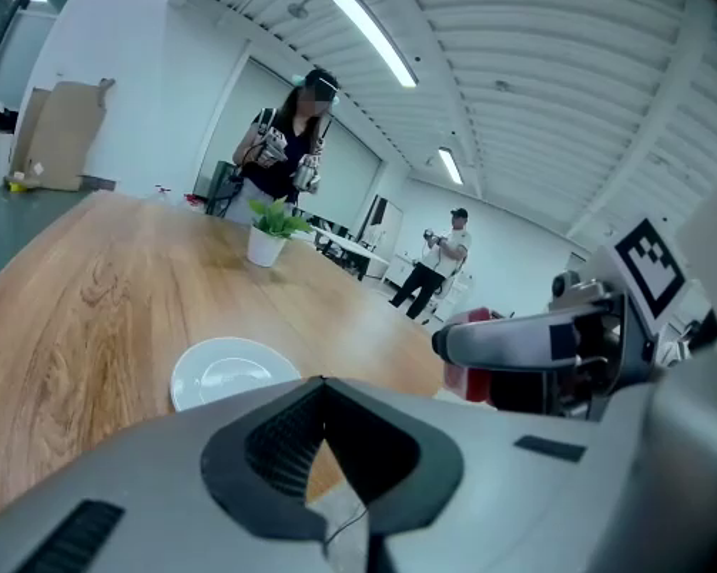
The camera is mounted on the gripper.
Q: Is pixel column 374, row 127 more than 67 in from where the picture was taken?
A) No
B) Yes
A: B
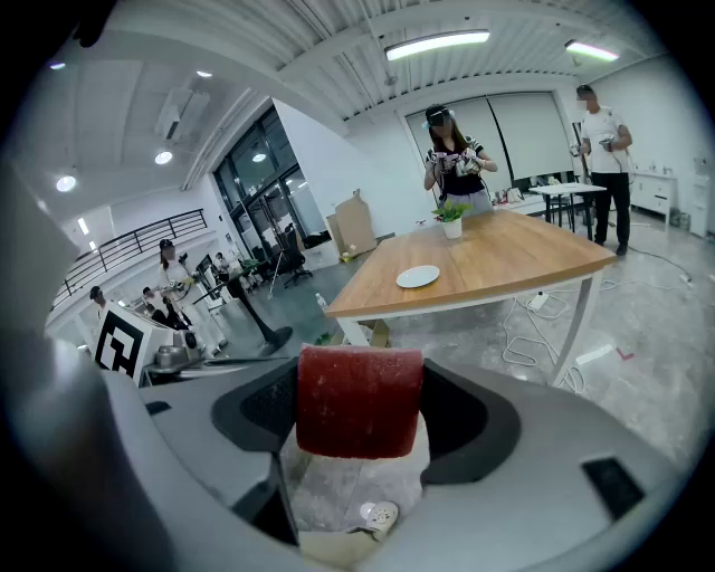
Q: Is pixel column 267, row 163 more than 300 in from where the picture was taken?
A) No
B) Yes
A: A
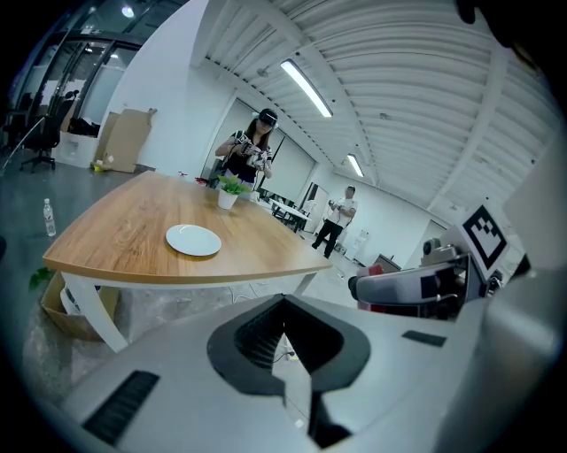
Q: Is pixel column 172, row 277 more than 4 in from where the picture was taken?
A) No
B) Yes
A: B
